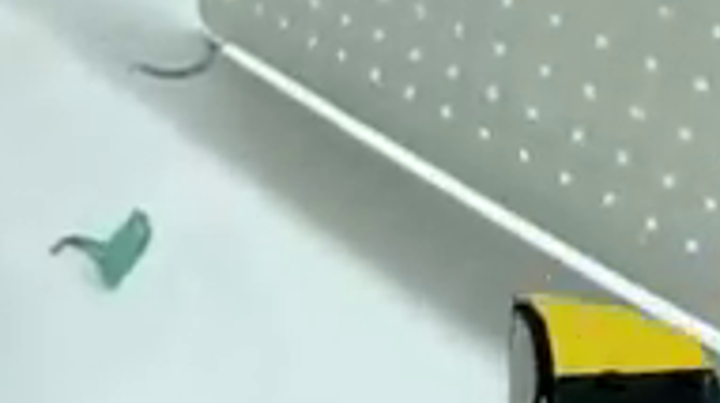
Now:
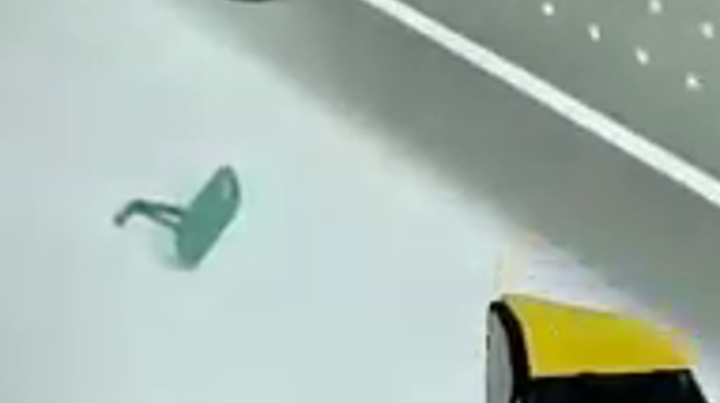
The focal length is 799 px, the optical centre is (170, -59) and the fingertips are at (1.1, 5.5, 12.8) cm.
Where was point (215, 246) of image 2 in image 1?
[129, 277]
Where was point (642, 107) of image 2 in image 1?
[521, 195]
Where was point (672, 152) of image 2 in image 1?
[544, 230]
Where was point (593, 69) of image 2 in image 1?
[479, 161]
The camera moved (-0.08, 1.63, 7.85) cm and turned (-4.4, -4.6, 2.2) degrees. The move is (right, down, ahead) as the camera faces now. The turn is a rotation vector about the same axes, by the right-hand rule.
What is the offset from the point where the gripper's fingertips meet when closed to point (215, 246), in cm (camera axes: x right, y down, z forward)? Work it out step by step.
Match in image 1: (129, 277)
Lens distortion: too large to triangulate
Depth by eye ≈ 29.9 cm
Right of the camera ≈ 1.8 cm
Down from the camera ≈ 12.0 cm
Offset = (right, down, depth) - fingertips = (1.8, 12.0, 29.9) - (1.1, 5.5, 12.8) = (0.7, 6.5, 17.1) cm
If I closed now, would that point be between the fingertips? no
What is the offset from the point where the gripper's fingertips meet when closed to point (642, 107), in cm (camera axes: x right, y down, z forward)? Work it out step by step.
Match in image 1: (521, 195)
Lens distortion: too large to triangulate
Depth by eye ≈ 29.6 cm
Right of the camera ≈ 20.4 cm
Down from the camera ≈ 7.2 cm
Offset = (right, down, depth) - fingertips = (20.4, 7.2, 29.6) - (1.1, 5.5, 12.8) = (19.3, 1.7, 16.8) cm
If I closed now, would that point be between the fingertips? no
